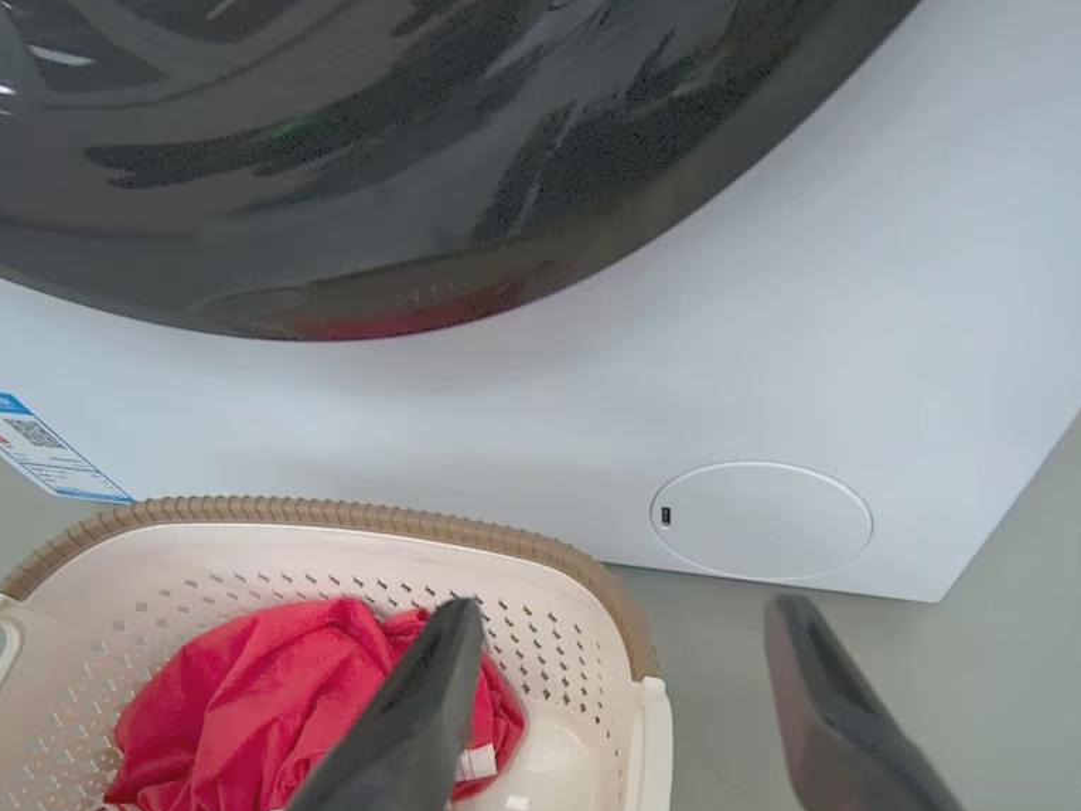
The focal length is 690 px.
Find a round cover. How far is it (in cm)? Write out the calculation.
Pixel: (760, 520)
Endpoints: (650, 512), (872, 530)
Size in pixels = √((872 - 650)² + (530 - 512)²) = 223 px
True size ≈ 10.6 cm
Depth = focal length × true size / size in pixels = 690 × 10.6 / 223 = 32.8 cm
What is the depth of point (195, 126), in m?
0.182
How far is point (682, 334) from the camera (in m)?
0.241
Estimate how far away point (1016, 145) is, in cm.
16.9
